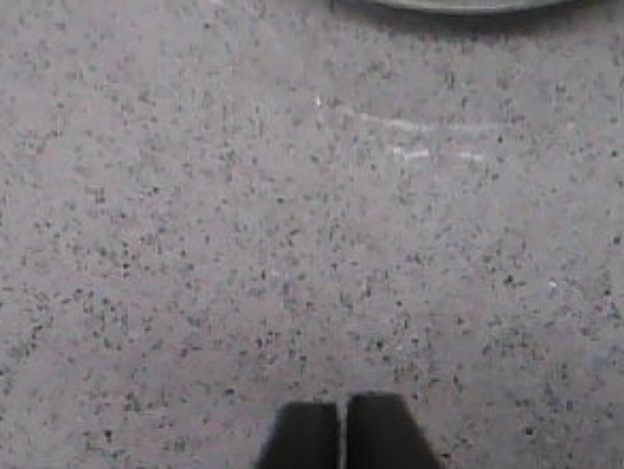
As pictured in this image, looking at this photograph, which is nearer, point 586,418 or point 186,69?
point 586,418

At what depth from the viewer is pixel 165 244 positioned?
384 mm

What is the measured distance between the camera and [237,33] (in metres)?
0.411

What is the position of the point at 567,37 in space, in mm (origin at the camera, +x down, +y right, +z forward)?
(-75, 98, 400)

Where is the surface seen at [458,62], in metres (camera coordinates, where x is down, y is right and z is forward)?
(-0.065, 0.056, 0.400)

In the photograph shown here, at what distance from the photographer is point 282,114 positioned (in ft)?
1.305

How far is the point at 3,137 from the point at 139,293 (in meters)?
0.084

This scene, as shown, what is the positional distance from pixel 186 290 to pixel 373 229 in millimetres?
71

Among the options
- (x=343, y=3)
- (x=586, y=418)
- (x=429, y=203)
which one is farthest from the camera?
(x=343, y=3)

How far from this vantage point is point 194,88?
1.327ft

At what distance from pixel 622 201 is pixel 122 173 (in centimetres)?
18.4

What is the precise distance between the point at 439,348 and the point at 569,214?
6.8 centimetres

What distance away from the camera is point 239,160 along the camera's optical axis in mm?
393

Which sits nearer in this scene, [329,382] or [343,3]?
[329,382]

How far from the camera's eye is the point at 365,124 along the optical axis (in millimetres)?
394

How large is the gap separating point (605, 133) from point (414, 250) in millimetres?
84

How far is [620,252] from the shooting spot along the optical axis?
0.371 m

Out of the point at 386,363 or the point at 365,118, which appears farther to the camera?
the point at 365,118

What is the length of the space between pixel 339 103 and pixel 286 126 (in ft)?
0.073

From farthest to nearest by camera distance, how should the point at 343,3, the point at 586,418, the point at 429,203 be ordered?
the point at 343,3 > the point at 429,203 > the point at 586,418

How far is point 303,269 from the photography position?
14.85 inches

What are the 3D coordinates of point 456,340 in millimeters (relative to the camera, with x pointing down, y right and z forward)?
(37, 50, 365)

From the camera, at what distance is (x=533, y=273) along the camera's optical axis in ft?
1.215
